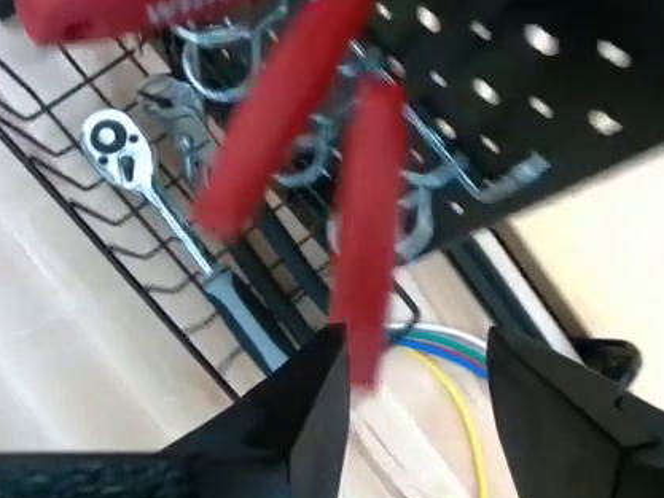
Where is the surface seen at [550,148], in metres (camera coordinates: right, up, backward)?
(0.057, 0.026, -0.130)

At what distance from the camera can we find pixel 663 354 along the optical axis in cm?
42.9

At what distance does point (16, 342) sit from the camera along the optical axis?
319 millimetres

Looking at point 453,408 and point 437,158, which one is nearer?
point 437,158

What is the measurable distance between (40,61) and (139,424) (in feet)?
0.794

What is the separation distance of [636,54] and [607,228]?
0.387 meters

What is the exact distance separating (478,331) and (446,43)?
0.282 metres

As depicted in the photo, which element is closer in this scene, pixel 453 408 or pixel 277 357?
pixel 277 357

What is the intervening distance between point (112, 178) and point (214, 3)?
20.4cm

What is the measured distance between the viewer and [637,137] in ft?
0.356

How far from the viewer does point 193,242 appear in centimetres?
31.9

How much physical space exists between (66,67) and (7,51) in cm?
3.4

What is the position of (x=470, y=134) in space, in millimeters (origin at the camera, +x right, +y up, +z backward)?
(41, 34, -150)

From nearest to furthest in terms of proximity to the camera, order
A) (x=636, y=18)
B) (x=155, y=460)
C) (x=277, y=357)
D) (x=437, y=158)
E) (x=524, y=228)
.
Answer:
(x=155, y=460), (x=636, y=18), (x=437, y=158), (x=277, y=357), (x=524, y=228)

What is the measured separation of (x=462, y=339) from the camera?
37.5 centimetres

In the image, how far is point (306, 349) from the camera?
0.090 meters

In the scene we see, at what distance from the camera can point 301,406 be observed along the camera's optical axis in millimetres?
68

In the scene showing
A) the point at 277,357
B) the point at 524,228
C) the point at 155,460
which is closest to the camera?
the point at 155,460

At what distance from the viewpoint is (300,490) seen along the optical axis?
61mm

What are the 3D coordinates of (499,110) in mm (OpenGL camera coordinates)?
(45, 37, -136)

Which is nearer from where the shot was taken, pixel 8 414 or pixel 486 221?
pixel 486 221

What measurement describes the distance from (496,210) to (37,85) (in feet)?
1.050

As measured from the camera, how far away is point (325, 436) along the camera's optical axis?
74 mm
